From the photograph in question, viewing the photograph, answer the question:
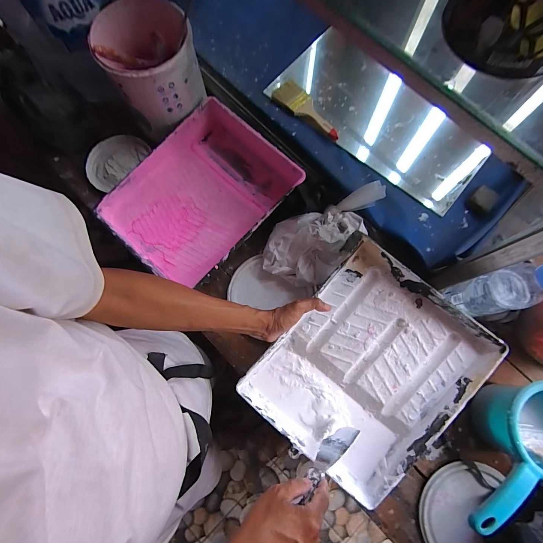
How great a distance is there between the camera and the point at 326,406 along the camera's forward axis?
493 millimetres

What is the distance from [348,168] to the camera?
2.026 feet

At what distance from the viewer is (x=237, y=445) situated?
116.6 cm

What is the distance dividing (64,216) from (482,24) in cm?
48.5

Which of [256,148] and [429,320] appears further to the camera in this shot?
[256,148]

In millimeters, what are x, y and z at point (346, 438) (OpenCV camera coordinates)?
(125, 276, 440)

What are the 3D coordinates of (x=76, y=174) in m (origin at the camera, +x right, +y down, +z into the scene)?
(-0.480, -0.237, 0.710)

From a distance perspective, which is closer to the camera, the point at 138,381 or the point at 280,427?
the point at 138,381

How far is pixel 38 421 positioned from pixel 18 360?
47 mm

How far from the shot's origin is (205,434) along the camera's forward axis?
0.349 meters

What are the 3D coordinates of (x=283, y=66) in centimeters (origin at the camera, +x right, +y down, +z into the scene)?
(3.2, -50.8, 72.2)

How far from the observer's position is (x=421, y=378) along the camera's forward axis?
47.4cm

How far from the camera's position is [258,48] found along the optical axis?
0.764m

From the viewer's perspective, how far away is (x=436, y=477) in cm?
47.8

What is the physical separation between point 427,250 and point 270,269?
1.012ft

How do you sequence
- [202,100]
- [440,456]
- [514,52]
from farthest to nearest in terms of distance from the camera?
[202,100], [440,456], [514,52]

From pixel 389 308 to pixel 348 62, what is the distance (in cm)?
65.3

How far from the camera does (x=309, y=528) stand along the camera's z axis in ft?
0.936

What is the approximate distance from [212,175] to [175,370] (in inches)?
17.35

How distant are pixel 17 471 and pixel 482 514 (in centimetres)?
54.8

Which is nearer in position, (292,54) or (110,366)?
(110,366)

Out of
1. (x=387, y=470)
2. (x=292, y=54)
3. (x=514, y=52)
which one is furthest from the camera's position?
(x=292, y=54)

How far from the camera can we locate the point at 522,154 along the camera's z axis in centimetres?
30.9
